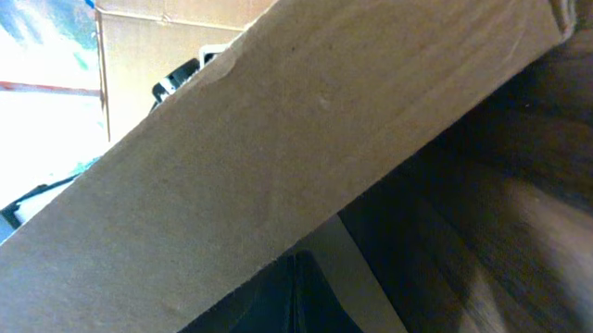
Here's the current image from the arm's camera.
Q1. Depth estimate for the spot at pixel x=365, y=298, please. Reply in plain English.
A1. 12.6 cm.

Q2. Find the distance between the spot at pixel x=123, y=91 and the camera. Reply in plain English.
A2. Approximately 91.4 cm.

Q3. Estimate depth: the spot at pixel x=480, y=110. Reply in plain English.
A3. Approximately 7.8 cm.

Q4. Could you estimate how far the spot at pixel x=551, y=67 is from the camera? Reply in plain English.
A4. I'd estimate 6.0 cm.

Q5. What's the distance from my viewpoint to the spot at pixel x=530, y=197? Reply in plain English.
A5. 6.4 cm from the camera.

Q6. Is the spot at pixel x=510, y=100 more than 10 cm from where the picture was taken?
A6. Nope

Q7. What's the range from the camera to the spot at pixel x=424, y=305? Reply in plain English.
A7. The camera is 9.8 cm from the spot at pixel x=424, y=305.

